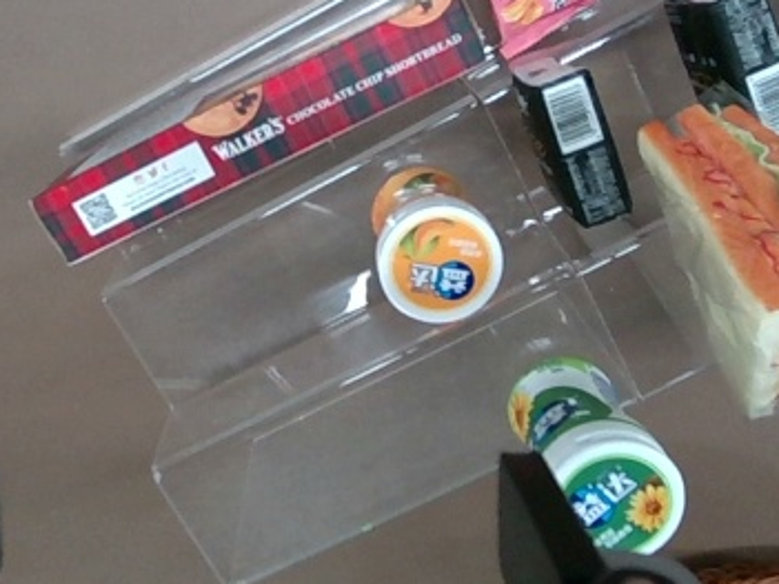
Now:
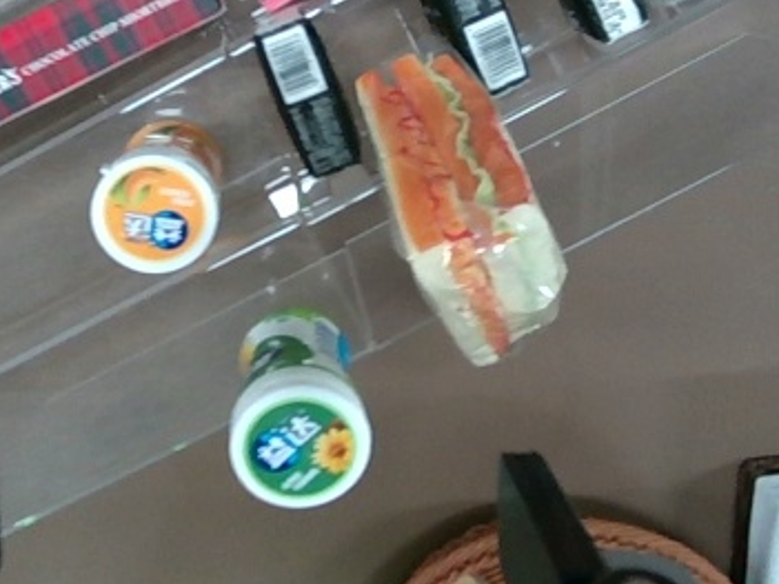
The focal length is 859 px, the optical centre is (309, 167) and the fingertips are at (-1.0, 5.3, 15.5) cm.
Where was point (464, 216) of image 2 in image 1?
out of view
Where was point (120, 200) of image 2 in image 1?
[409, 251]
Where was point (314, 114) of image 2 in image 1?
[590, 164]
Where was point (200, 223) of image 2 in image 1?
[486, 273]
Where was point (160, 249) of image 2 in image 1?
[445, 299]
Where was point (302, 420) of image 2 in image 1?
[619, 477]
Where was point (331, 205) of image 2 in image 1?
[602, 255]
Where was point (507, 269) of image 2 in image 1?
out of view
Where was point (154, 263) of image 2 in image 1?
[437, 312]
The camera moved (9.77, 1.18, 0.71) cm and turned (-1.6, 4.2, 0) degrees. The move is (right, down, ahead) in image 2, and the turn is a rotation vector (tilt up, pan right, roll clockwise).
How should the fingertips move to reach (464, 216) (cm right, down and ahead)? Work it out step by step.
In image 1: out of view, so can't triangulate
Depth by eye ≈ 30.1 cm
Right of the camera = (x - centre x) × depth / focal length = (464 - 309) × 30.1 / 859 = 5.4 cm
Down from the camera = (y - centre y) × depth / focal length = (216 - 167) × 30.1 / 859 = 1.7 cm
From the fingertips = (right, down, depth) - fingertips = (5.4, 1.7, 30.1) - (-1.0, 5.3, 15.5) = (6.4, -3.6, 14.6) cm
Would closing now pinch that exact spot? no
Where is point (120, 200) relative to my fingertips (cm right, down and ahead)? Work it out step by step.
In image 1: (409, 251)
Lens distortion: small
Without the rotation = (409, 251) rotated by (1.6, -4.2, 0) degrees = (345, 226)
Parallax in x = 345 - 120 = 225 px
Pixels from centre = 345 - 309 = 36 px
Depth = (focal length × move right - pixels from centre × move ahead) / parallax = (859 × 9.77 - 36 × 0.71) / 225 = (8392.43 - 25.56) / 225 = 8366.87 / 225 = 37.2 cm
Right of the camera = (x - centre x) × depth / focal length = (120 - 309) × 37.2 / 859 = -8.2 cm
Down from the camera = (y - centre y) × depth / focal length = (200 - 167) × 37.2 / 859 = 1.4 cm
From the fingertips = (right, down, depth) - fingertips = (-8.2, 1.4, 37.2) - (-1.0, 5.3, 15.5) = (-7.2, -3.9, 21.7) cm
Would closing now pinch that exact spot? no
